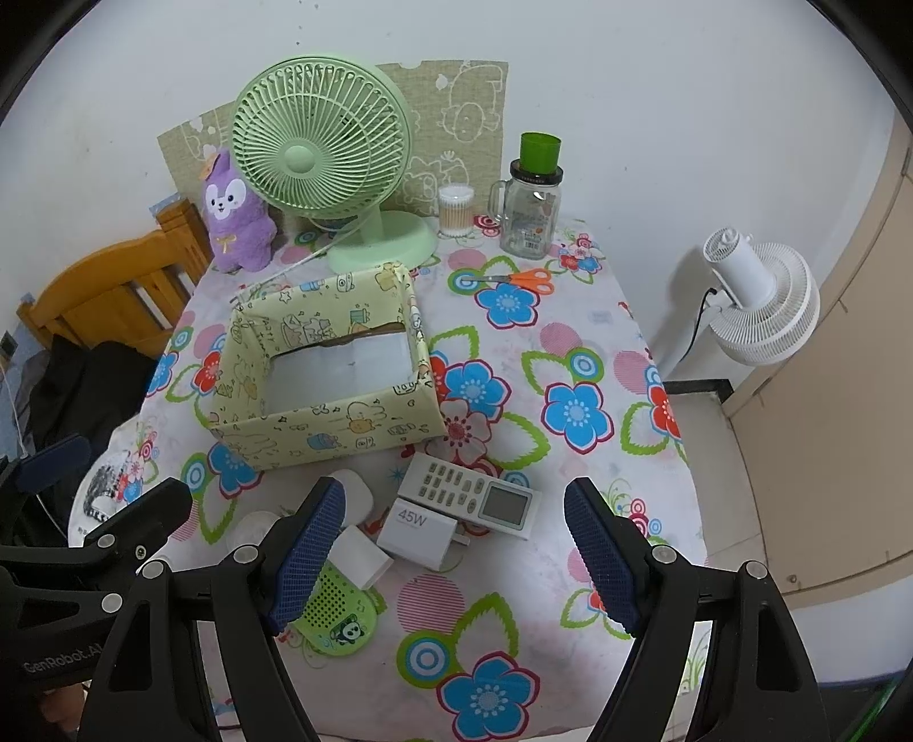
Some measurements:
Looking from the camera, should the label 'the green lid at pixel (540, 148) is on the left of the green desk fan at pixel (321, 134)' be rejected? Yes
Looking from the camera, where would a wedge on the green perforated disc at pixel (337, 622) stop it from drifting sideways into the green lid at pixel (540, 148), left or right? Right
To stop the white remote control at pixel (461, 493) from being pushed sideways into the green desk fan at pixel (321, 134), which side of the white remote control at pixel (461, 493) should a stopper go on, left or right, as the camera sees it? Left
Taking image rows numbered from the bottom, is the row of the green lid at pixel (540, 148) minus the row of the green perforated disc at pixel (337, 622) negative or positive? Positive
